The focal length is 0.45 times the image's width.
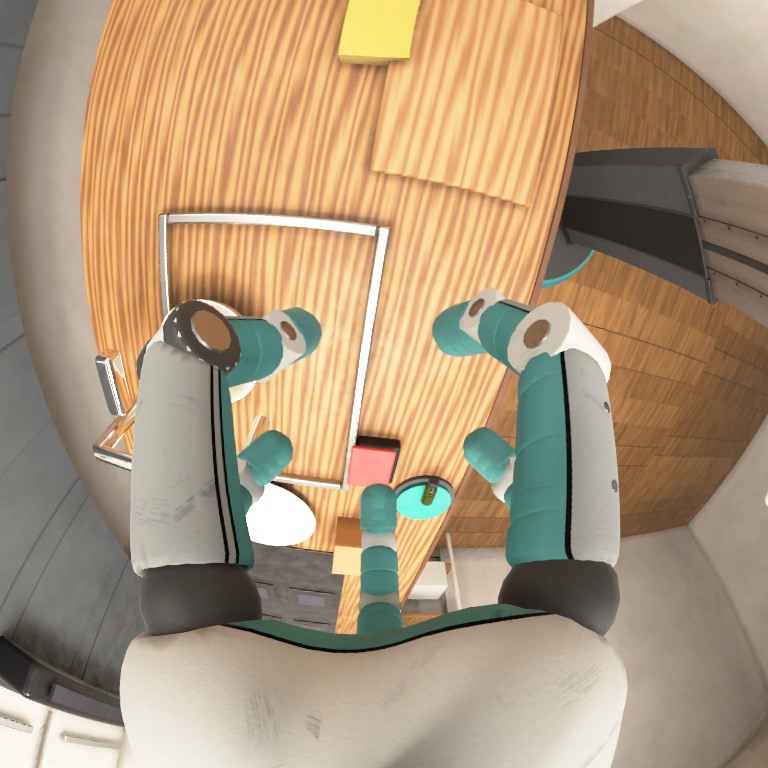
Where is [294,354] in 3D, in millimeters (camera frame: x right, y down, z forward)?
(-25, -8, 94)

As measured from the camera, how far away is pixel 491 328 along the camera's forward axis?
0.085 m

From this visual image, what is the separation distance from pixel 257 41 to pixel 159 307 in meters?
0.453

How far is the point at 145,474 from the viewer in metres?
0.041

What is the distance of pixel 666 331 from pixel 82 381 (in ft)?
9.396

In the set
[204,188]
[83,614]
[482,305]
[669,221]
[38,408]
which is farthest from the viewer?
[83,614]

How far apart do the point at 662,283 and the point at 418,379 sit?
1.660 metres

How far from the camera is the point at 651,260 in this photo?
1.982ft

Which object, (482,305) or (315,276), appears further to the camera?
(315,276)

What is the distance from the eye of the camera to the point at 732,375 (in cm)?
162.2

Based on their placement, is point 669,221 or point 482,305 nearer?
point 482,305

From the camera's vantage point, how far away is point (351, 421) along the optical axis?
1.952 feet

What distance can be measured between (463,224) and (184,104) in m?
0.459

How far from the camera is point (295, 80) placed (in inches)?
12.83

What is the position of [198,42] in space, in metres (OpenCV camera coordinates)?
(-0.272, -0.500, 0.269)

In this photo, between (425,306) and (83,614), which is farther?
(83,614)

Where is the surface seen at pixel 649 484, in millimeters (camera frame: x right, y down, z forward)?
(2178, 824, 2150)

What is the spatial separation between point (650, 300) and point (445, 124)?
5.445 feet

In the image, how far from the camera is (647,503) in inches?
90.39

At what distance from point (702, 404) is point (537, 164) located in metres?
2.557

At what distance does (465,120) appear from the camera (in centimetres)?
34.8

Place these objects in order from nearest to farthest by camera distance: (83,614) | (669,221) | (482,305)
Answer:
(482,305) → (669,221) → (83,614)

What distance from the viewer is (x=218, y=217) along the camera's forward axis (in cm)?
40.9
